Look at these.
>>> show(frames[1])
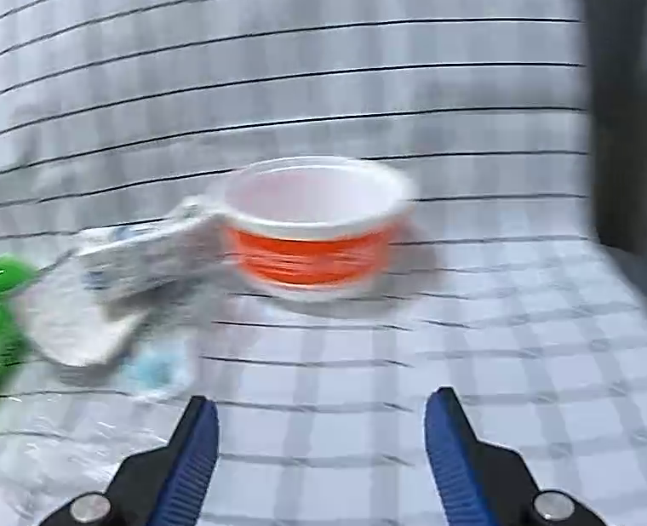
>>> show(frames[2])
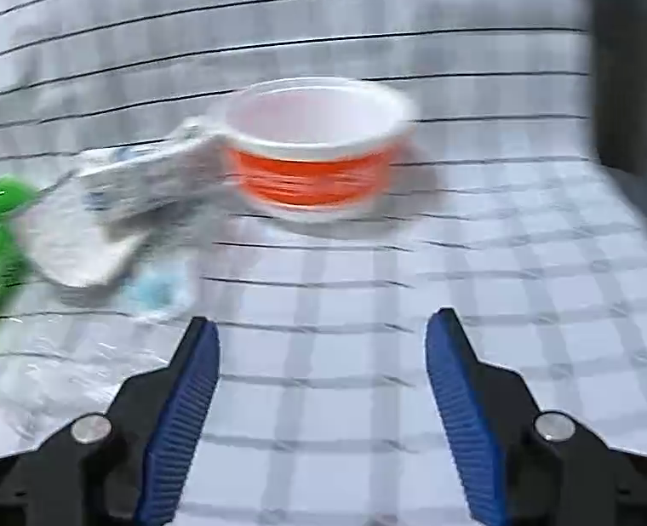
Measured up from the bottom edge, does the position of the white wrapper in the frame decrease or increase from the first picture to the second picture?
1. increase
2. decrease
1
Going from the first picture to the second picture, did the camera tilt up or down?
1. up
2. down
2
